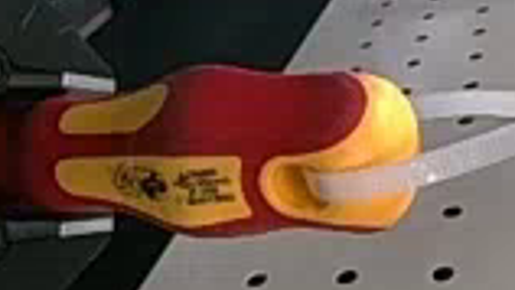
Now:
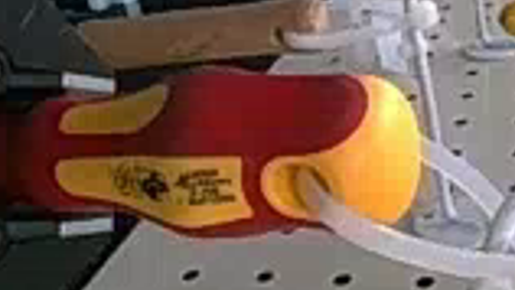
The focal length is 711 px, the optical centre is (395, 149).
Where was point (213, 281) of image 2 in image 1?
hidden
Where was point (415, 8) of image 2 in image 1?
out of view
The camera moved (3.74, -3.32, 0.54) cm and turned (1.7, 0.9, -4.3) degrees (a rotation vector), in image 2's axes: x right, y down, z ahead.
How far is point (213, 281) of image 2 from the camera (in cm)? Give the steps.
Same point in image 1: hidden, so can't triangulate
Depth by eye ~ 26.3 cm
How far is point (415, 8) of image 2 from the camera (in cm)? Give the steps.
Same point in image 1: out of view, so can't triangulate
Depth by eye ~ 22.4 cm
